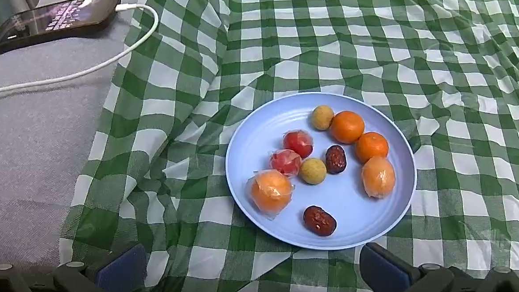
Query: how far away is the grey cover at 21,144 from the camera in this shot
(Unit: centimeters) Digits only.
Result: 20.8
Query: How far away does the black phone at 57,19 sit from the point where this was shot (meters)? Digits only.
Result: 0.283
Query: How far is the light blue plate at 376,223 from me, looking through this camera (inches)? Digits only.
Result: 11.9
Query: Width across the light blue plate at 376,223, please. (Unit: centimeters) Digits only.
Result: 19.8
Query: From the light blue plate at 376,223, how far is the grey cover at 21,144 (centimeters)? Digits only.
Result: 32.1
